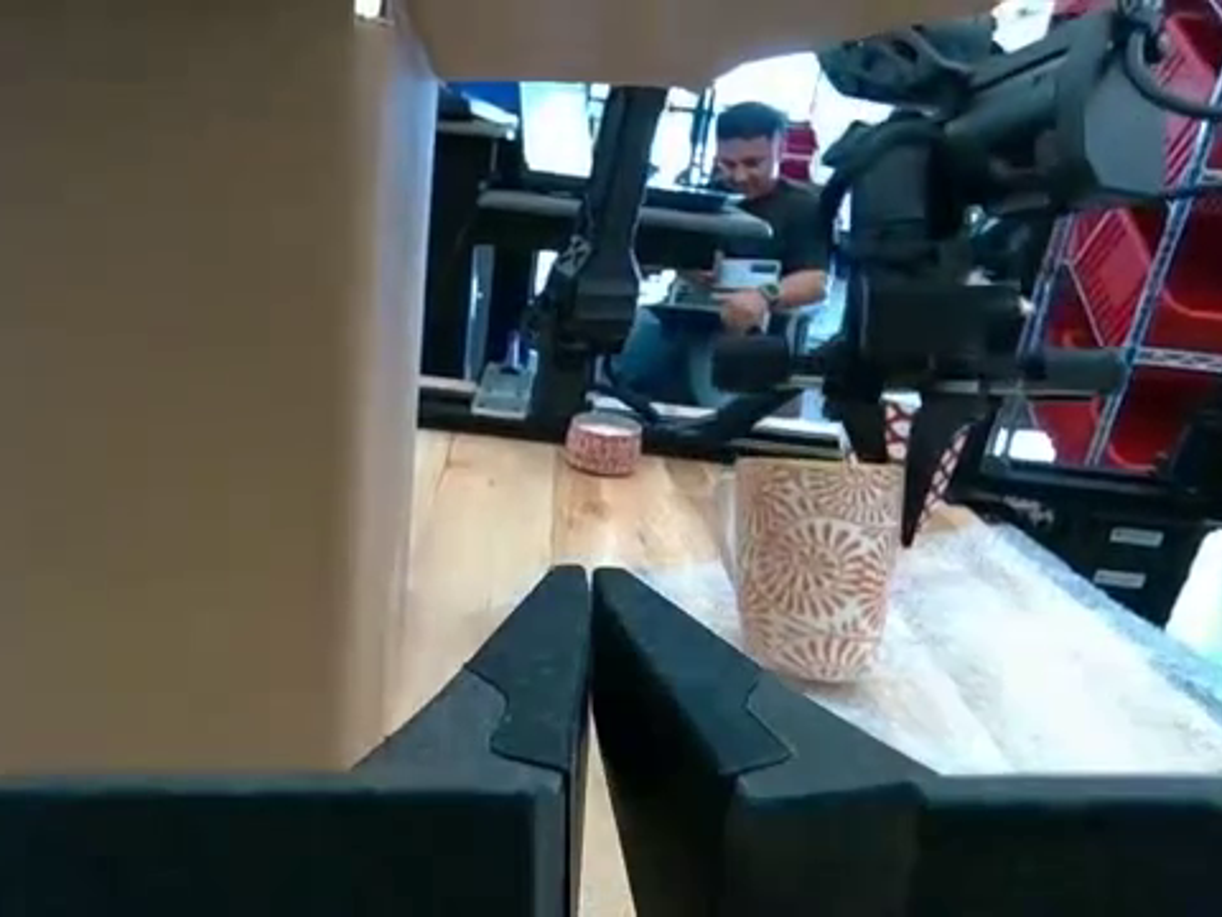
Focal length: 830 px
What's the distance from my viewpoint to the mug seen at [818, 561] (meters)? 0.399
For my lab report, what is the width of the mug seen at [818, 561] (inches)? 3.0
